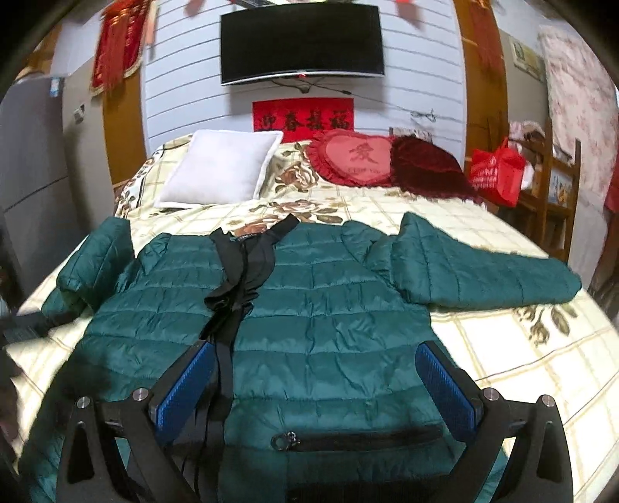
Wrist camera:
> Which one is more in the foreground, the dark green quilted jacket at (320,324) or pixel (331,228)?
Looks like the dark green quilted jacket at (320,324).
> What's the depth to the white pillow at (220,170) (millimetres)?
About 733 millimetres from the camera.
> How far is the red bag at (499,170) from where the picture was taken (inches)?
Close to 31.1 inches.
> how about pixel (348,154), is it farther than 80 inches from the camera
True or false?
false
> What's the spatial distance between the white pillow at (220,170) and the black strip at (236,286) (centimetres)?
About 63.5 centimetres apart.
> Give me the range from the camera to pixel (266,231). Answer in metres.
Roughly 0.391 metres from the viewpoint.
